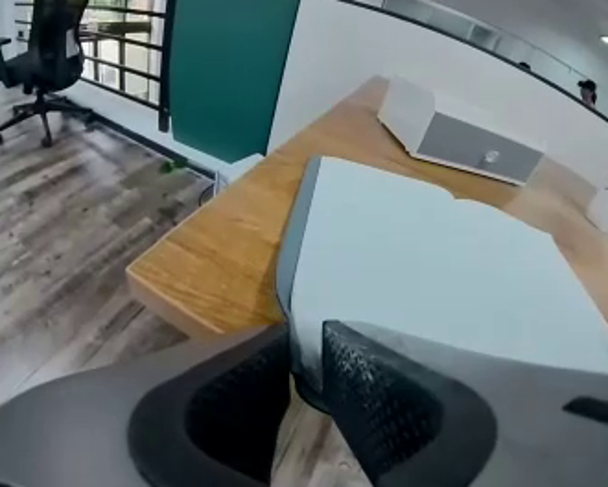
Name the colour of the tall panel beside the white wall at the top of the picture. Dark green
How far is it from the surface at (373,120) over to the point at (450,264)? Around 31.5 cm
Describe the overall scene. A gripper is holding the edge of a large, flat, pale item over a wooden table, with a white and grey box-like object further back. Behind the table are a white wall and a green panel, and an office chair stands on the wood-look floor to the left.
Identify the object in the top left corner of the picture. It is a black office chair on a wheeled base.
